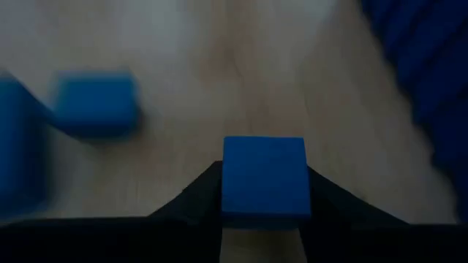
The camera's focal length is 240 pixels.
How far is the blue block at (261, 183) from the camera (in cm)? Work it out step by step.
True size ≈ 2.9 cm
Opposite edges: (222, 183), (308, 183)
Apparent size = 308 - 222 = 86 px
Depth = focal length × true size / apparent size = 240 × 2.9 / 86 = 8.1 cm
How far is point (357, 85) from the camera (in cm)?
17.9
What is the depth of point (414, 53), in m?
0.165
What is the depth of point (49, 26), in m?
0.177
